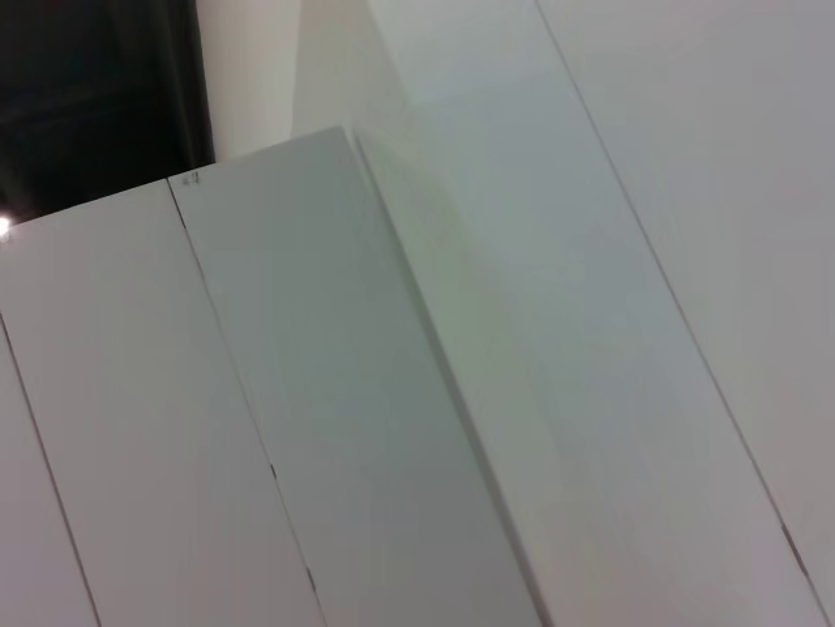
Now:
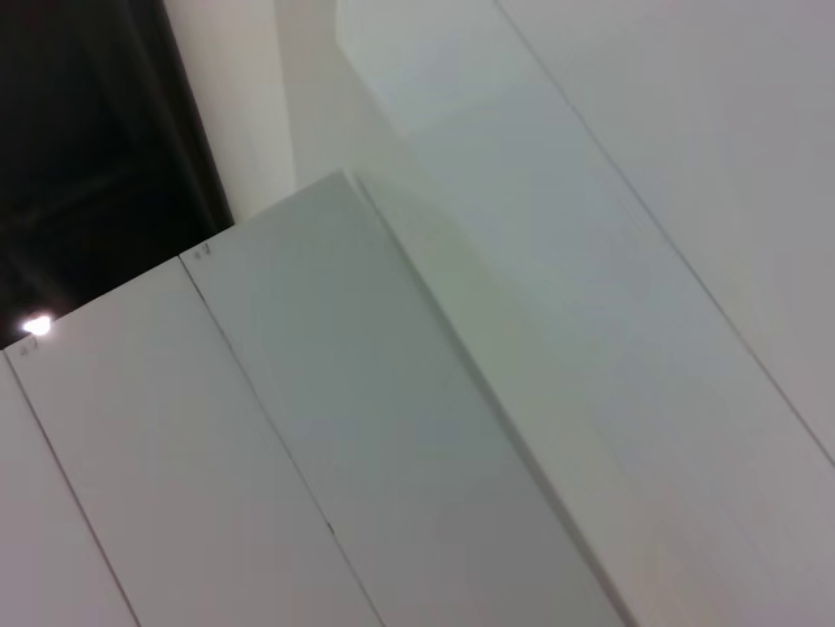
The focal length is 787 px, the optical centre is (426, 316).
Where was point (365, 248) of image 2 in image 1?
[351, 207]
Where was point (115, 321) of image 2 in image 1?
[92, 231]
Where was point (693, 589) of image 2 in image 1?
[603, 574]
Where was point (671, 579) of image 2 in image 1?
[584, 563]
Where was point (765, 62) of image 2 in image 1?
[766, 98]
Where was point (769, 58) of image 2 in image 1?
[770, 95]
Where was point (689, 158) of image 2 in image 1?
[681, 173]
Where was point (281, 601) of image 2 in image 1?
[210, 528]
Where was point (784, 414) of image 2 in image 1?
[719, 420]
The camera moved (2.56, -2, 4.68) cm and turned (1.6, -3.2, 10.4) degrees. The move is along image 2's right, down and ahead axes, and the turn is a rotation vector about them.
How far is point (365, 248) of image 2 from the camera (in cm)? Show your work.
In image 1: (351, 207)
Lens distortion: small
With the camera's turn undone = (351, 207) rotated by (-1.6, 3.2, -10.4) degrees = (379, 241)
Parallax in x = 379 - 365 = 14 px
Pixels from centre = 379 - 426 = -47 px
Depth = (focal length · move right - pixels from centre · move ahead) / parallax = (787 · 2.56 - (-47) · 4.68) / 14 = (2014.72 - (-219.96)) / 14 = 2234.68 / 14 = 159.6 cm
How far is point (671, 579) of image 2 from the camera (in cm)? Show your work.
In image 1: (584, 563)
Lens distortion: small
With the camera's turn undone = (584, 563) rotated by (-1.6, 3.2, -10.4) degrees = (677, 554)
Parallax in y = 554 - 579 = -25 px
Pixels from centre = 554 - 316 = 238 px
Depth = (focal length · move down - pixels from centre · move ahead) / parallax = (787 · (-2) - 238 · 4.68) / (-25) = (-1574 - 1113.84) / (-25) = -2687.84 / (-25) = 107.5 cm
